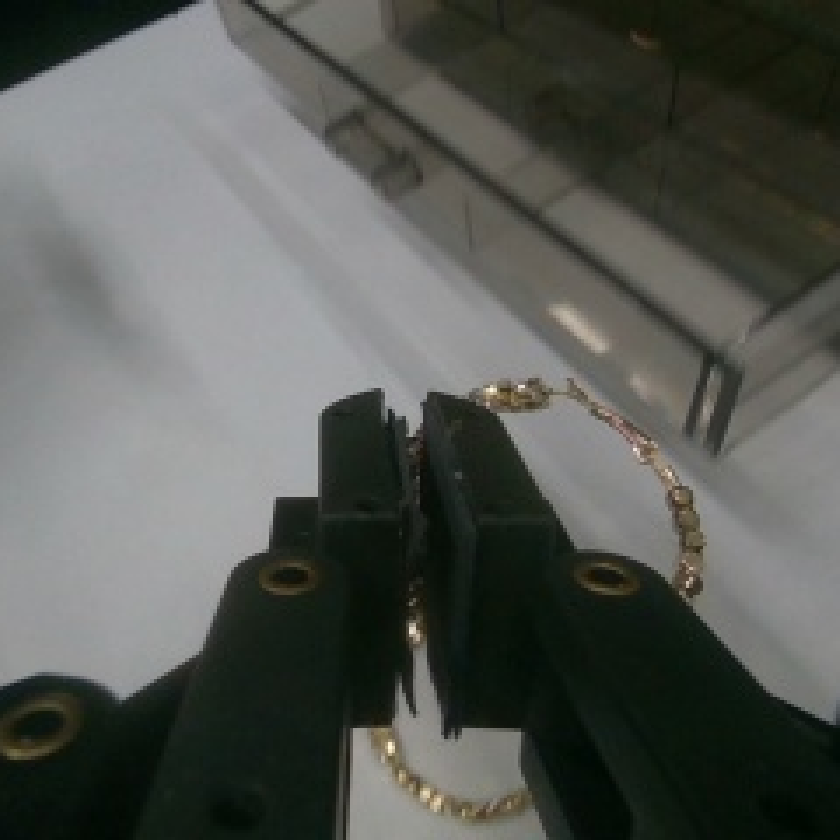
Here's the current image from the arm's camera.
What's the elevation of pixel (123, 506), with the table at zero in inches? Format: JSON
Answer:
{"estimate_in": 0.0}
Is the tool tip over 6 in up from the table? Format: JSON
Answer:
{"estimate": false}
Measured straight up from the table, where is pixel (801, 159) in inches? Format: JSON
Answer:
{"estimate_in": 1.8}
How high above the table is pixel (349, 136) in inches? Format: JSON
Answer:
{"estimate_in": 1.9}
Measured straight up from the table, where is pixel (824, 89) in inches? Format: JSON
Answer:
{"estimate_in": 2.5}
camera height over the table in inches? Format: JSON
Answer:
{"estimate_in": 6.8}
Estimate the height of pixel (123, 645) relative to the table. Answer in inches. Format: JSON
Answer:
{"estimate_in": 0.0}
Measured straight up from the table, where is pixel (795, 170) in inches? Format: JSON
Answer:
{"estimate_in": 1.7}
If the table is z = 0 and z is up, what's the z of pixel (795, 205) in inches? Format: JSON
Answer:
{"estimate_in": 1.3}
